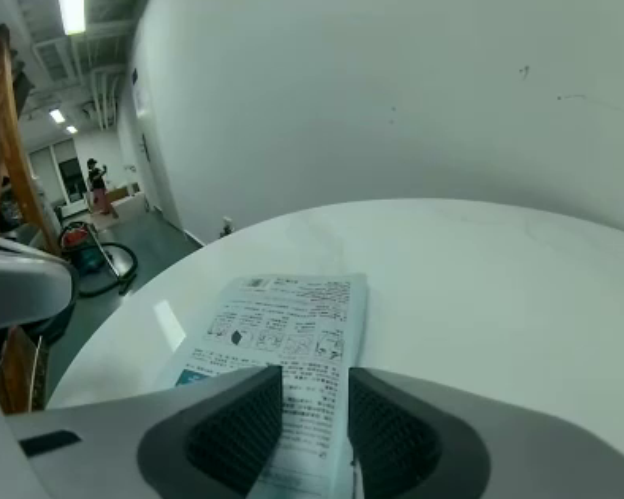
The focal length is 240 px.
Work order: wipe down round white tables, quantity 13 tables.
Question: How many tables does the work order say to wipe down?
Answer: The work order says to wipe down 13 tables.

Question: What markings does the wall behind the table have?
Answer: A few small dark marks

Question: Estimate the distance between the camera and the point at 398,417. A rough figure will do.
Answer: 70 mm

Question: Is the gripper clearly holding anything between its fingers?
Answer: No, its fingers look open

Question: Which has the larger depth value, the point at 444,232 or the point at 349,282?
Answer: the point at 444,232

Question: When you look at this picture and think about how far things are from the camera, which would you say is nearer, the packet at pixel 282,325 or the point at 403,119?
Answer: the packet at pixel 282,325

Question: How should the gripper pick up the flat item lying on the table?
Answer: Pinch it gently by an edge

